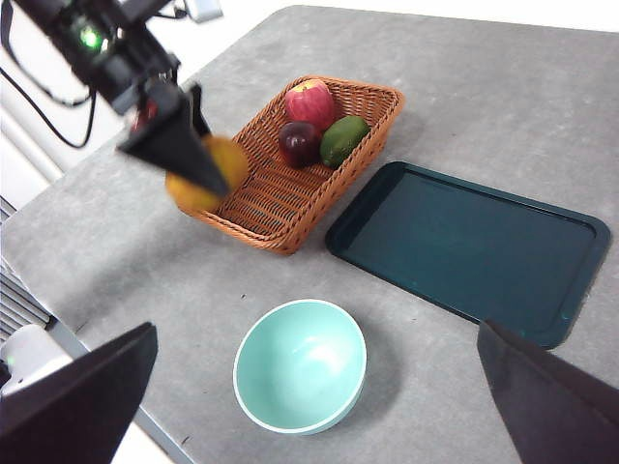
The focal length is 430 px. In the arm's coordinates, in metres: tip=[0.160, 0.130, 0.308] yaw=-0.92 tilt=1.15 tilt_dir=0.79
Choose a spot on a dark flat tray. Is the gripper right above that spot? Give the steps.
Dark flat tray: pixel (467, 249)
Going straight down, the gripper lands: below the image
Gap right in the image ≈ 0.082 m
Gap up in the image ≈ 0.246 m
Image right, in the arm's axes = (cos(yaw), sin(yaw)) = (cos(-0.92), sin(-0.92)) = (0.606, -0.796)
Image up, in the arm's axes = (-sin(yaw), cos(yaw)) = (0.796, 0.606)
Move = gap right × image right + gap up × image up = 0.082 × (0.606, -0.796) + 0.246 × (0.796, 0.606) = (0.246, 0.084) m
New position = tip + move = (0.160, 0.130) + (0.246, 0.084) = (0.406, 0.214) m
Length of the move = √(0.246² + 0.084²) = 0.260 m
Lined up (within 0.02 m)? 0.260 ≥ 0.02, so no
